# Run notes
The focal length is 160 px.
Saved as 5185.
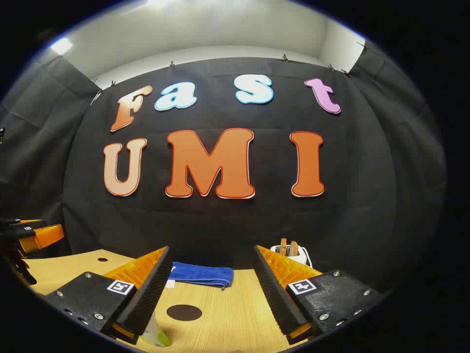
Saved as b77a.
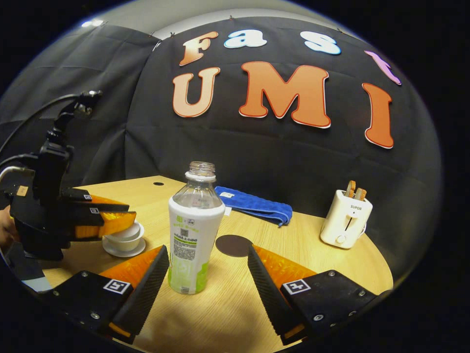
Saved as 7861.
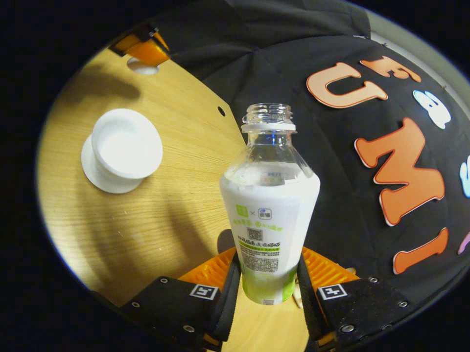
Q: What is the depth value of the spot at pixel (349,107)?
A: 39.5 cm
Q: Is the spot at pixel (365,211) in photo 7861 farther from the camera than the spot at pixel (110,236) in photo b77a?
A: yes
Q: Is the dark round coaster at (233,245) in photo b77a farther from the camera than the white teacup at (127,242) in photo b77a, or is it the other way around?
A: the dark round coaster
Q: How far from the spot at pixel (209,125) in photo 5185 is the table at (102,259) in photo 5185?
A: 86.1 cm
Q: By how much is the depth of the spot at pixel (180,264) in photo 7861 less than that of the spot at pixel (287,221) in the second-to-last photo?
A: 28.7 cm
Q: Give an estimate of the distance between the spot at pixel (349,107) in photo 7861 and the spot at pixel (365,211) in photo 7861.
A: 42.2 cm
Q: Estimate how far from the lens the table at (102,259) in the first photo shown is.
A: 41.8 cm
